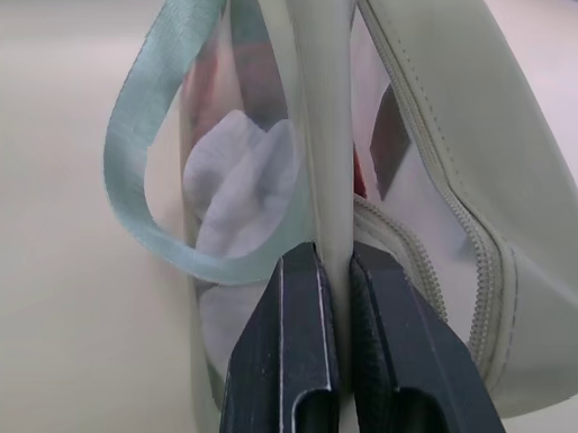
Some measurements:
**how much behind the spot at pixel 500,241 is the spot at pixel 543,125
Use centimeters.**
About 2.2 cm.

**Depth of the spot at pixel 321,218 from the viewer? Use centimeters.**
About 8.7 cm.

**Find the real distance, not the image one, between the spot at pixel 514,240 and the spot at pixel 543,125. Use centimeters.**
About 3.8 cm.

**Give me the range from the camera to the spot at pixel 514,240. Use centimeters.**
About 10.1 cm.

